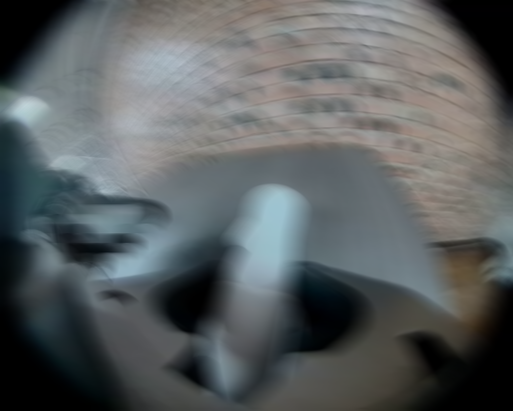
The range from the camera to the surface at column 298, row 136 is 44 centimeters.
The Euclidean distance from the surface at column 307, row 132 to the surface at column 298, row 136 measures 4 centimeters.
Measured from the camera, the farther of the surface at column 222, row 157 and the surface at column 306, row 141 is the surface at column 222, row 157.
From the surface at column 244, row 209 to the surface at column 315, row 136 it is 42 centimeters.
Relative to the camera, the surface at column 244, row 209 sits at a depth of 20 centimeters.
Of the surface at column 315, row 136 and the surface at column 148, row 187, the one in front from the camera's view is the surface at column 315, row 136.
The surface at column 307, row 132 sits 41 centimeters from the camera.
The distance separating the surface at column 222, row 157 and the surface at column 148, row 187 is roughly 46 centimeters.
